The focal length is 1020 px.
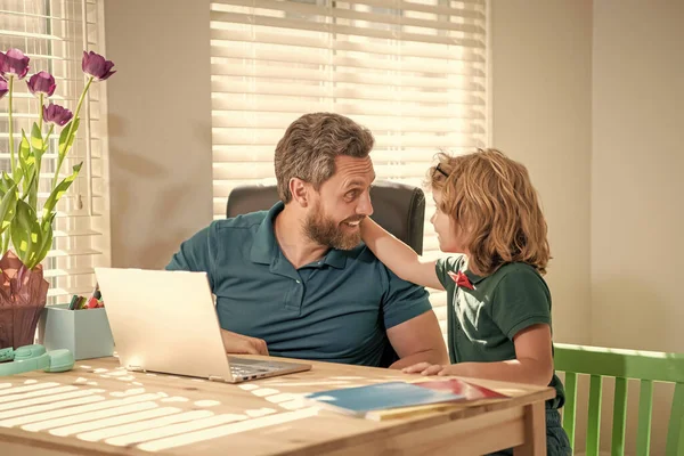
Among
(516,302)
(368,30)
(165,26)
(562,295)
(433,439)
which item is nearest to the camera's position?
(433,439)

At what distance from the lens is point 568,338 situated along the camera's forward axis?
4207mm

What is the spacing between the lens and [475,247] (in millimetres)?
2234

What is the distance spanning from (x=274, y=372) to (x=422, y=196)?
78 cm

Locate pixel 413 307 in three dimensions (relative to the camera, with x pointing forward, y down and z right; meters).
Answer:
(2.45, 0.19, 0.17)

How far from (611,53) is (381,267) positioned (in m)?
2.15

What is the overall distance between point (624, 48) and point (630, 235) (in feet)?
2.49

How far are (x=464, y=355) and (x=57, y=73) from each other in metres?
1.37

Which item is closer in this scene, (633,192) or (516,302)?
(516,302)

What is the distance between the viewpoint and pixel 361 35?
3514 mm

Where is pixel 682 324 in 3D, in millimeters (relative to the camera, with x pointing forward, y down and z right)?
(3996, 378, 1336)

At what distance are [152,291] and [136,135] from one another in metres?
1.02

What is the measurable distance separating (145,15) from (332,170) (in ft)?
2.68

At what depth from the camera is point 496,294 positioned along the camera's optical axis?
2.18 m

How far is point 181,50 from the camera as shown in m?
2.95

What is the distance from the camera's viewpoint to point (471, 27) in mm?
3887

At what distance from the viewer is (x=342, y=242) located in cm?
243

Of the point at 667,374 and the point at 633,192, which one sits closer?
the point at 667,374

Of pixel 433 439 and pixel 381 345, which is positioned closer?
pixel 433 439

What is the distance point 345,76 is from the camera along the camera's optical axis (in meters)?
3.48

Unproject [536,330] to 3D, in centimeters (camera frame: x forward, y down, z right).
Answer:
(210, 21, 40)

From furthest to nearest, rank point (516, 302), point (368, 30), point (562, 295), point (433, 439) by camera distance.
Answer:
point (562, 295)
point (368, 30)
point (516, 302)
point (433, 439)

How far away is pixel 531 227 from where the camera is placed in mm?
2232
